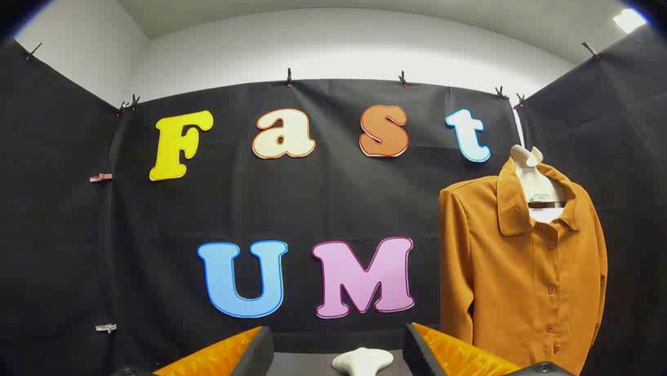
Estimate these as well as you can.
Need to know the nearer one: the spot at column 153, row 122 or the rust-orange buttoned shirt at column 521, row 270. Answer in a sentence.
Out of the spot at column 153, row 122 and the rust-orange buttoned shirt at column 521, row 270, closest to the camera is the rust-orange buttoned shirt at column 521, row 270.
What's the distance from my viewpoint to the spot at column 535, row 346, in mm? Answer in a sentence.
Relative to the camera, the spot at column 535, row 346 sits at a depth of 312 mm.
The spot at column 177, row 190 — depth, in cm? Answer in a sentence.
The distance from the camera to the spot at column 177, row 190 is 92.8 cm.
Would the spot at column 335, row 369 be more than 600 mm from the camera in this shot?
No.
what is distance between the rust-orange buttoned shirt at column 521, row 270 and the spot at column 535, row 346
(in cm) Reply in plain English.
Straight-line distance, the rust-orange buttoned shirt at column 521, row 270 to the spot at column 535, row 346: 19.4 cm.
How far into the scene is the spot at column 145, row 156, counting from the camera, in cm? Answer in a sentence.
The z-distance from the camera to the spot at column 145, row 156 is 95.8 cm.
